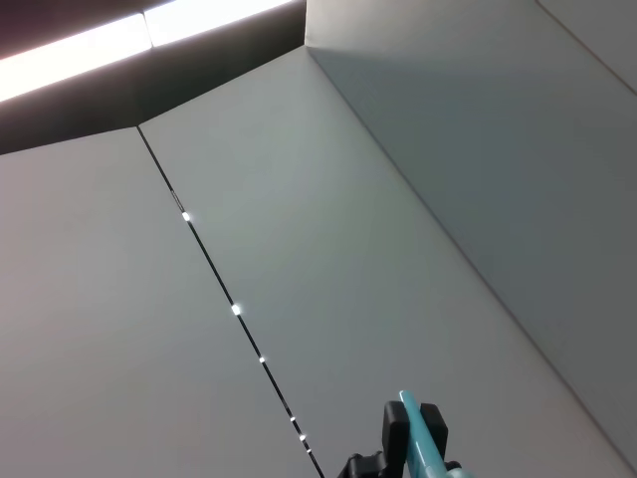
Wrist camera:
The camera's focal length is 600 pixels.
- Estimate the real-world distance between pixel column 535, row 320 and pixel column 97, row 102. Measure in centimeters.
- 257.4 centimeters
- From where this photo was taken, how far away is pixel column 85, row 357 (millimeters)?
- 849 millimeters
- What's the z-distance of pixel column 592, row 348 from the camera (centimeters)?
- 74.0 centimeters
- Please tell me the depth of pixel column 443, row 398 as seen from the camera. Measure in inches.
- 32.6 inches
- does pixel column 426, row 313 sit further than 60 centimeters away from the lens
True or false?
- true
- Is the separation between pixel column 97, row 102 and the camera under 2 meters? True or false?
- false
